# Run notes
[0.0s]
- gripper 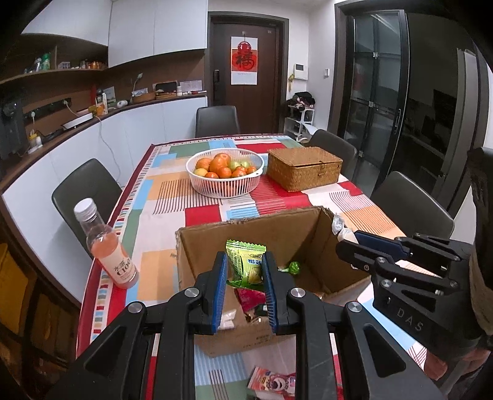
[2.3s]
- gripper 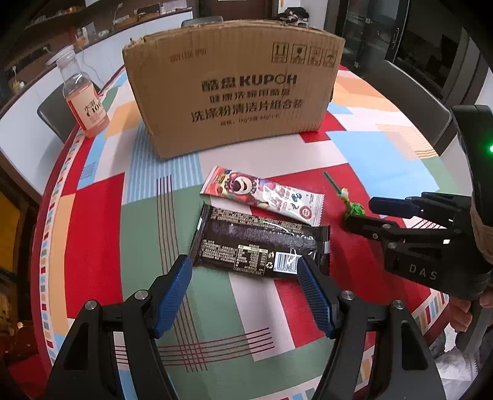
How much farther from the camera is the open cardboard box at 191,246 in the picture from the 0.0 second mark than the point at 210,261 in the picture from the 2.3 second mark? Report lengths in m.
0.109 m.
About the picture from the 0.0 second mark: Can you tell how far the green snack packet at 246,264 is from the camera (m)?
0.112 m.
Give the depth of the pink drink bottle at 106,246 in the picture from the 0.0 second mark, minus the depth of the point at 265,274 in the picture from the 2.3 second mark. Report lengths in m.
0.105 m.
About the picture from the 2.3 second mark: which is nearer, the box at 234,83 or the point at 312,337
The point at 312,337.
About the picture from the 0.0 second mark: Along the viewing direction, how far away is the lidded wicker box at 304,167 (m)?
0.560 m.
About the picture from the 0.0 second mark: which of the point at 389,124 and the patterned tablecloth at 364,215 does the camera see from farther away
The point at 389,124.
